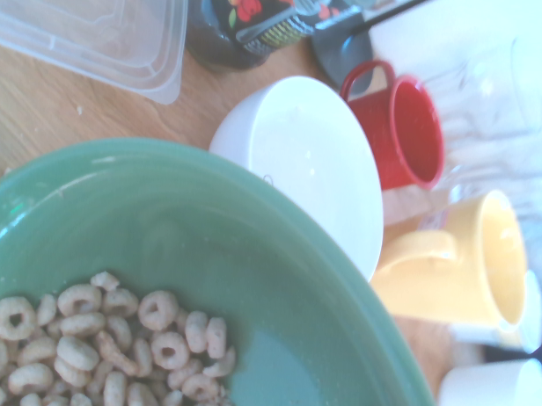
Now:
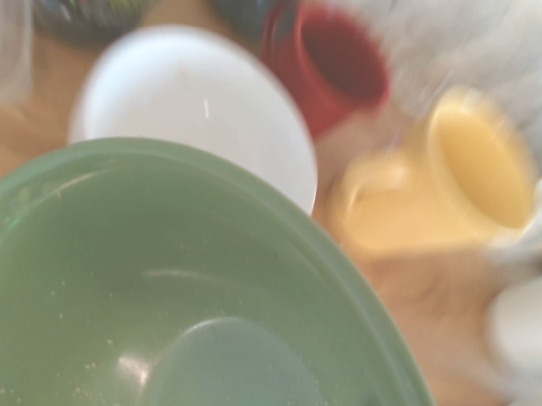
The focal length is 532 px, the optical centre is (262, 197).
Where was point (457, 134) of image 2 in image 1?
[491, 221]
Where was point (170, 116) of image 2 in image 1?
[275, 146]
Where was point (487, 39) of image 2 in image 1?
[516, 142]
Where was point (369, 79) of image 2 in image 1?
[426, 153]
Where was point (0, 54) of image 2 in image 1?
[158, 56]
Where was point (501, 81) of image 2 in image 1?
[514, 179]
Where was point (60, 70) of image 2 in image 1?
[196, 82]
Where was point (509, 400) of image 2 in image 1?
out of view
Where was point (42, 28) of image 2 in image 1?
[191, 41]
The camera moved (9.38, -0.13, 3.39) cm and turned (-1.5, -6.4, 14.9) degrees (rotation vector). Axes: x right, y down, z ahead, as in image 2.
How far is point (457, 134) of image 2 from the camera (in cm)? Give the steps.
In image 1: (491, 221)
Lens distortion: small
Without the rotation = (491, 221) rotated by (1.5, 6.4, -14.9) degrees = (561, 137)
Parallax in x = 561 - 457 = 104 px
Pixels from centre = 561 - 262 = 299 px
Depth = (focal length * move right - pixels from centre * move ahead) / parallax = (532 * 9.38 - 299 * 3.39) / 104 = (4990.16 - 1013.61) / 104 = 3976.55 / 104 = 38.2 cm
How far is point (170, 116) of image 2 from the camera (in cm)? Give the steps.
In image 1: (275, 146)
Lens distortion: small
Without the rotation = (275, 146) rotated by (1.5, 6.4, -14.9) degrees = (319, 122)
Parallax in x = 319 - 170 = 149 px
Pixels from centre = 319 - 262 = 57 px
Depth = (focal length * move right - pixels from centre * move ahead) / parallax = (532 * 9.38 - 57 * 3.39) / 149 = (4990.16 - 193.23) / 149 = 4796.93 / 149 = 32.2 cm
